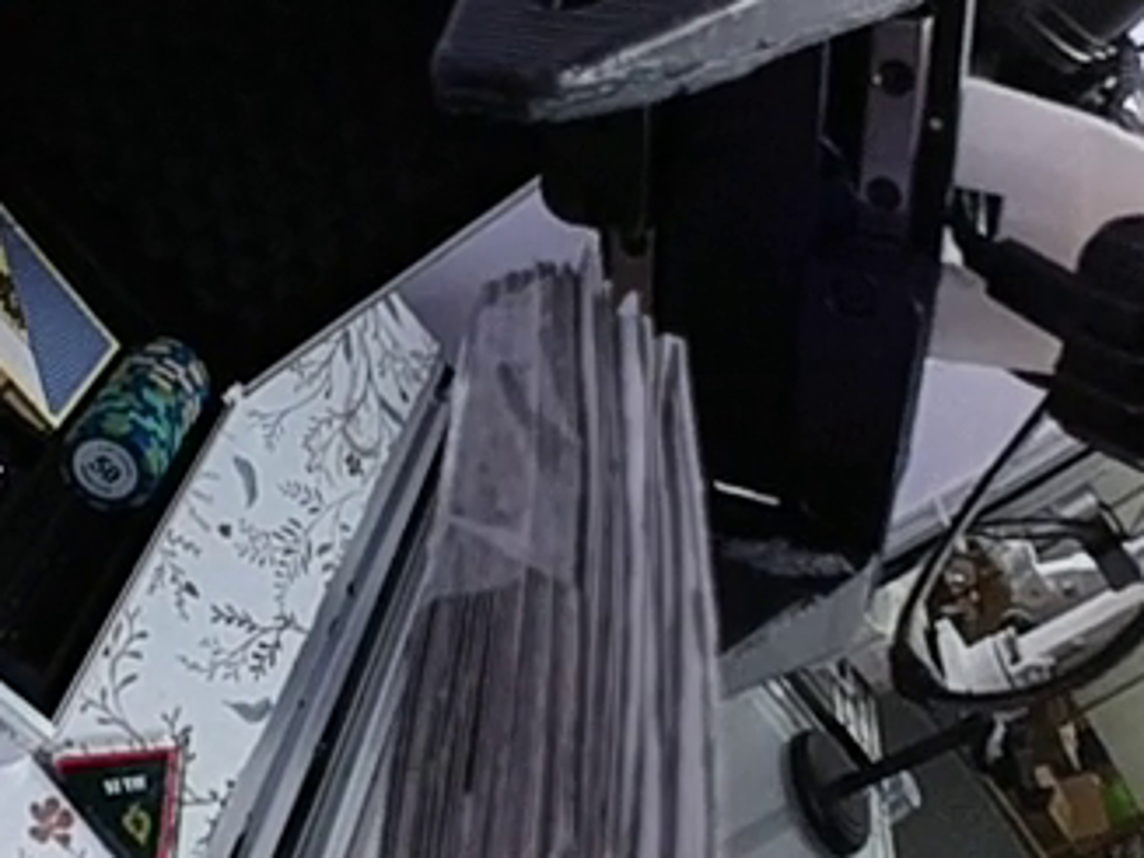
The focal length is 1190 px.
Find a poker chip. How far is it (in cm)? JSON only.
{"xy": [131, 436], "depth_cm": 43.4}
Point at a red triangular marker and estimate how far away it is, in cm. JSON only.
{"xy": [120, 789], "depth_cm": 38.2}
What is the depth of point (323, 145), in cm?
45.6
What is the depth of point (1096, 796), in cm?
440.4
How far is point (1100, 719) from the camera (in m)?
4.322
